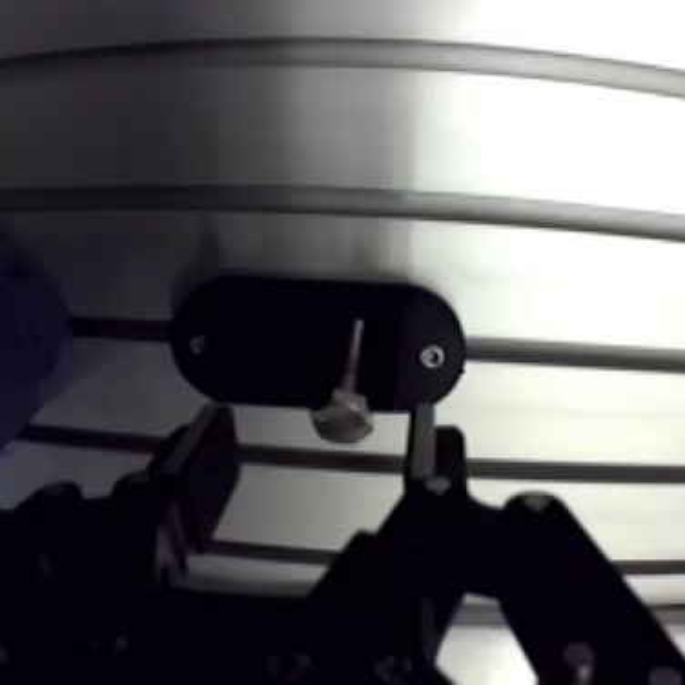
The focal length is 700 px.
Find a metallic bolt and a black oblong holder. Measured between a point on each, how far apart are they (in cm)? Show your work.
Metallic bolt: at (432, 356), depth ≈ 23.7 cm
Black oblong holder: at (263, 328), depth ≈ 23.2 cm
Difference in the image plane ≈ 5.8 cm
Depth difference = 23.7 - 23.2 = 0.5 cm
Distance = √(difference in the image plane² + depth difference²) = √(5.8² + 0.5²) = 5.8 cm
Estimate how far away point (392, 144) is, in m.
0.217
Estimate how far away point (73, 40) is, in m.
0.197
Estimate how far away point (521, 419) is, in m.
0.258
